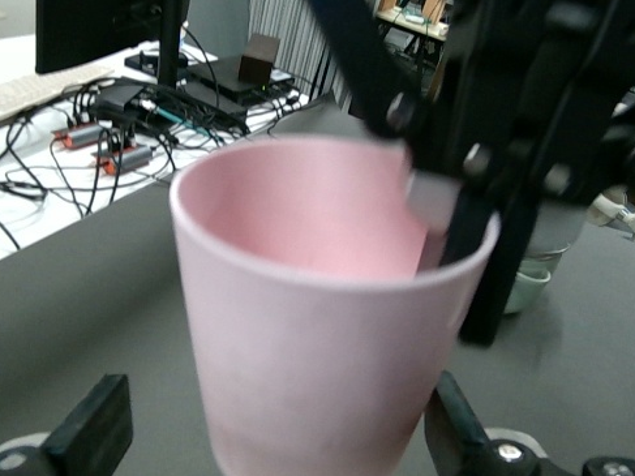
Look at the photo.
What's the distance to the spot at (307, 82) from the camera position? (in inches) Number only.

55.7

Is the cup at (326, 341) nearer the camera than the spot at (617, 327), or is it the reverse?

cup at (326, 341)

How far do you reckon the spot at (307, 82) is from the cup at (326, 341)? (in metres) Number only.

1.394

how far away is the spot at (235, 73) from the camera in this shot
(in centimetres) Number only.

129.5

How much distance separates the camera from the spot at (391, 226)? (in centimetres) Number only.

15.0

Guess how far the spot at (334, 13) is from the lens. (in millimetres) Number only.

106

